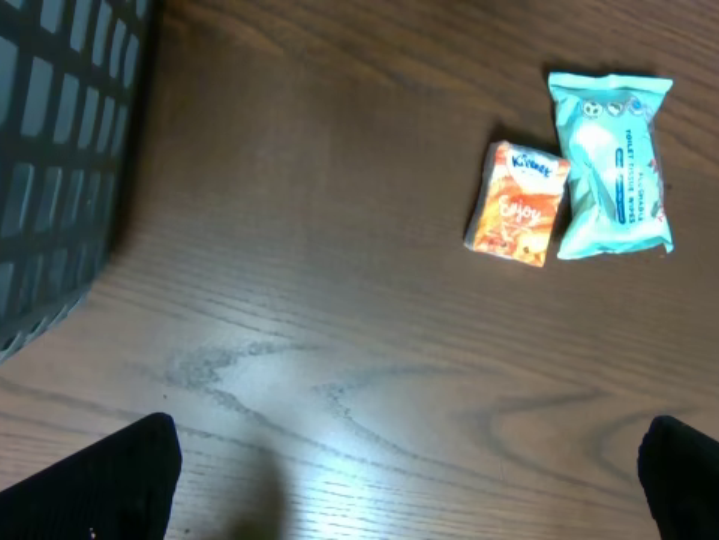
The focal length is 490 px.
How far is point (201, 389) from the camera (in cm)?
32.6
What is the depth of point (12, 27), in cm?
14.3
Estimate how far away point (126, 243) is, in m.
0.307
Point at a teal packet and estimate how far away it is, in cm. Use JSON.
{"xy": [607, 105], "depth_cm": 31.0}
